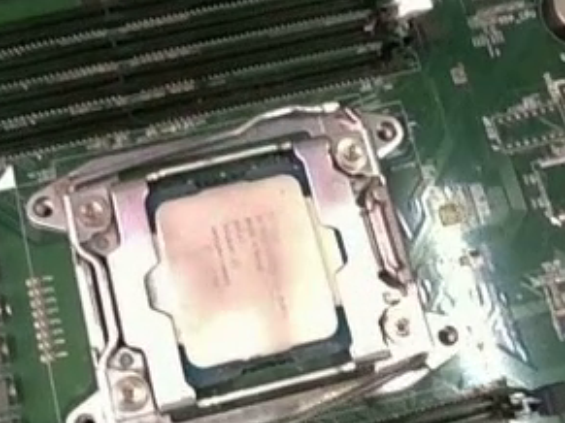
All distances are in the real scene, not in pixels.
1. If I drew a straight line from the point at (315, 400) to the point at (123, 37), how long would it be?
around 10.7 cm
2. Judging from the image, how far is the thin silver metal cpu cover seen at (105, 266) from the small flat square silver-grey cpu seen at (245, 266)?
around 3.5 cm
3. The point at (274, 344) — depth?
around 19.2 cm
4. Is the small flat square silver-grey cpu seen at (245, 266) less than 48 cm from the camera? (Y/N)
Y
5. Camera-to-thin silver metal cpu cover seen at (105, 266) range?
around 19.3 cm
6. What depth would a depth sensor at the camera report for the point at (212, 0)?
around 21.2 cm
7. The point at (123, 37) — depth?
around 20.5 cm
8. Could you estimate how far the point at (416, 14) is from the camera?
around 20.6 cm
